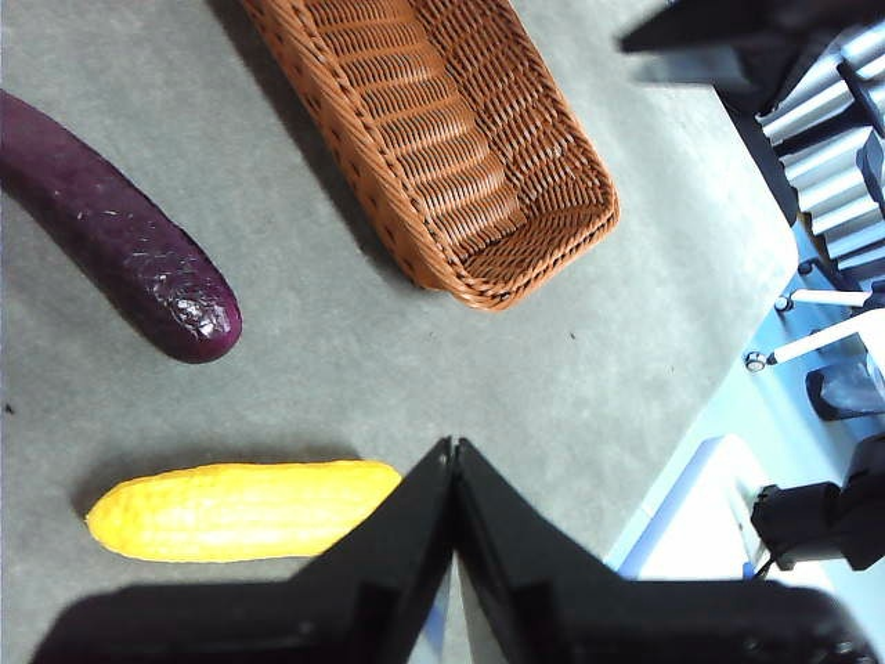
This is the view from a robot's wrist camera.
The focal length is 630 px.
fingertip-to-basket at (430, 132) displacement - left 0.015 m, up 0.050 m and forward 0.335 m
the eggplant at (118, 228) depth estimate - 0.255 m
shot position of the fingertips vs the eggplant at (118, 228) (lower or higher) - lower
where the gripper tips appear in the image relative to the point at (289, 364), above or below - below
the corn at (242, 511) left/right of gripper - left
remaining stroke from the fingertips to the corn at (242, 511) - 0.091 m
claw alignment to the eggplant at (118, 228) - left 0.135 m and up 0.022 m
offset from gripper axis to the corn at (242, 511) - left 0.082 m and down 0.079 m
